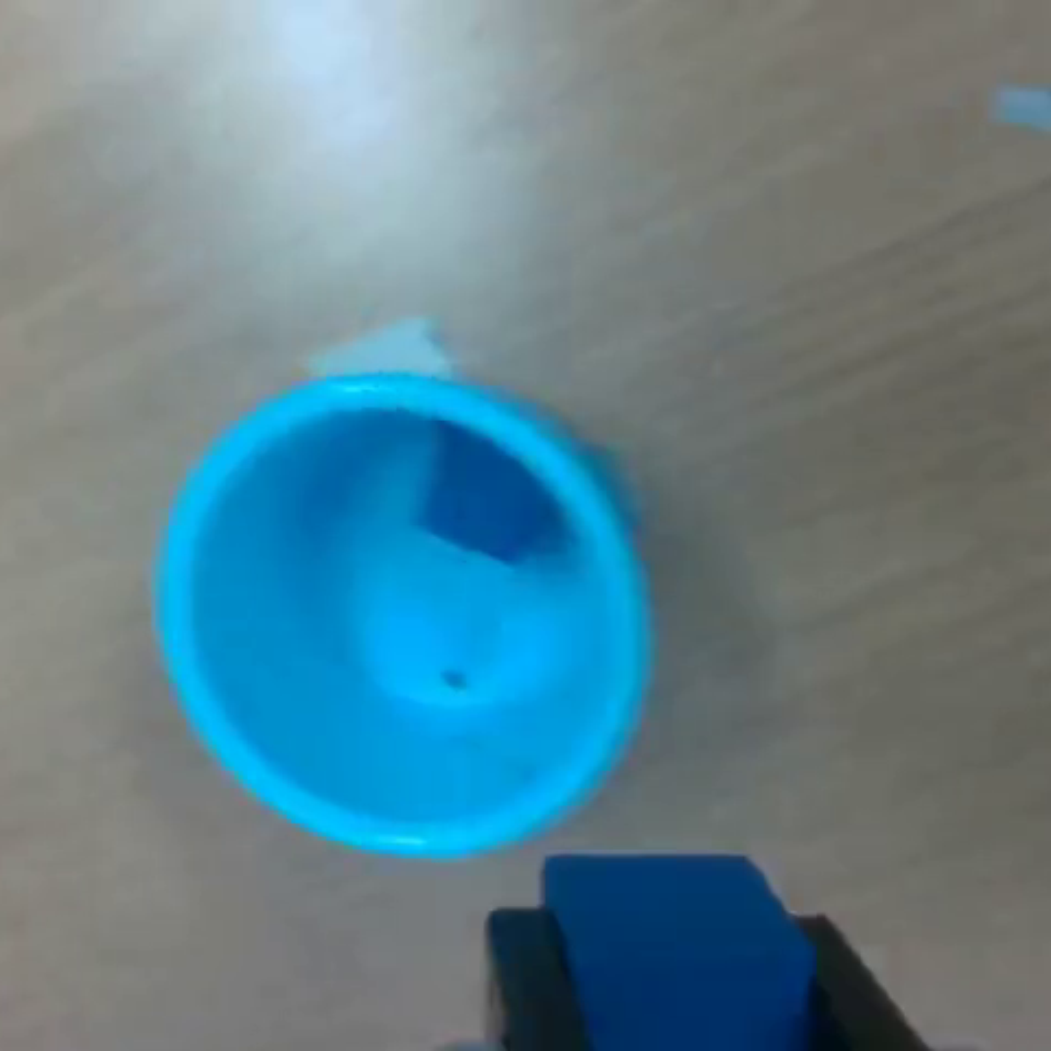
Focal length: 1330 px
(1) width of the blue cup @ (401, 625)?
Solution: Roughly 99 millimeters.
